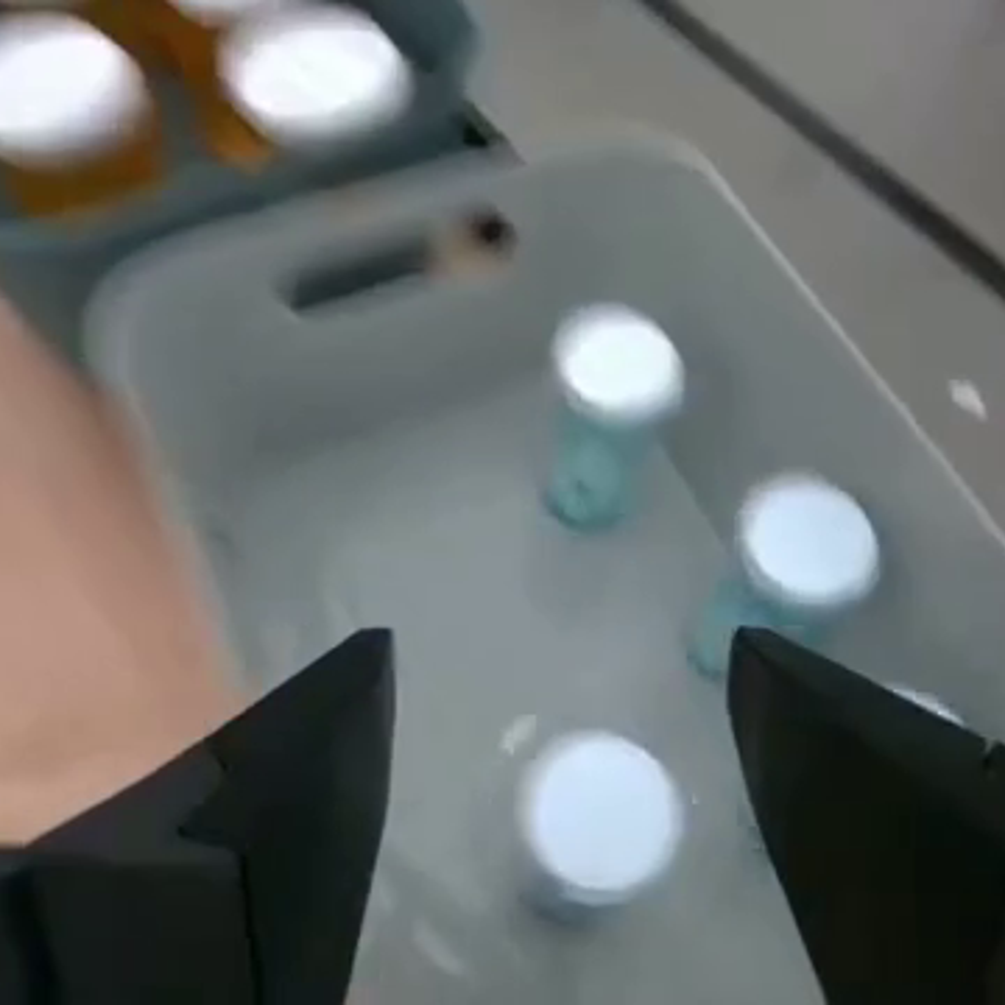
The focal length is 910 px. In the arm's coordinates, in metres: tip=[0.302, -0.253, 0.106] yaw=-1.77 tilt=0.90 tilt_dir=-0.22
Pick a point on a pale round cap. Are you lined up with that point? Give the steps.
Pale round cap: at (601, 822)
Where the gripper would land, going straight down: (526, 779)
Offset right in the picture ~ 0.012 m
Offset up in the picture ~ -0.008 m
Picture right, in the arm's axes = (cos(yaw), sin(yaw)) = (cos(-1.77), sin(-1.77)) = (-0.198, -0.980)
Picture up, in the arm's axes = (-sin(yaw), cos(yaw)) = (0.980, -0.198)
Move = offset right * picture right + offset up * picture up = 0.012 * (-0.198, -0.980) + (-0.008) * (0.980, -0.198) = (-0.010, -0.010) m
Target = tip + move = (0.302, -0.253) + (-0.010, -0.010) = (0.292, -0.263) m
Distance to move = sqrt((-0.010)**2 + (-0.010)**2) = 0.014 m
Lined up (within 0.02 m)? 0.014 < 0.02, so yes
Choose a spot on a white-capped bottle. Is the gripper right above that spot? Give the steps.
White-capped bottle: at (799, 576)
Where the gripper would land, going straight down: (526, 779)
Offset right in the picture ~ 0.053 m
Offset up in the picture ~ 0.036 m
Picture right, in the arm's axes = (cos(yaw), sin(yaw)) = (cos(-1.77), sin(-1.77)) = (-0.198, -0.980)
Picture up, in the arm's axes = (-sin(yaw), cos(yaw)) = (0.980, -0.198)
Move = offset right * picture right + offset up * picture up = 0.053 * (-0.198, -0.980) + 0.036 * (0.980, -0.198) = (0.025, -0.059) m
Target = tip + move = (0.302, -0.253) + (0.025, -0.059) = (0.327, -0.312) m
Distance to move = sqrt(0.025**2 + (-0.059)**2) = 0.064 m
Lined up (within 0.02 m)? 0.064 >= 0.02, so no
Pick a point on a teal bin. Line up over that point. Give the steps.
Teal bin: at (43, 261)
Where the gripper would land, going straight down: (526, 779)
Offset right in the picture ~ -0.102 m
Offset up in the picture ~ 0.104 m
Picture right, in the arm's axes = (cos(yaw), sin(yaw)) = (cos(-1.77), sin(-1.77)) = (-0.198, -0.980)
Picture up, in the arm's axes = (-sin(yaw), cos(yaw)) = (0.980, -0.198)
Move = offset right * picture right + offset up * picture up = -0.102 * (-0.198, -0.980) + 0.104 * (0.980, -0.198) = (0.122, 0.079) m
Target = tip + move = (0.302, -0.253) + (0.122, 0.079) = (0.424, -0.174) m
Distance to move = sqrt(0.122**2 + 0.079**2) = 0.145 m
Lined up before the move (within 0.02 m)? 0.145 >= 0.02, so no
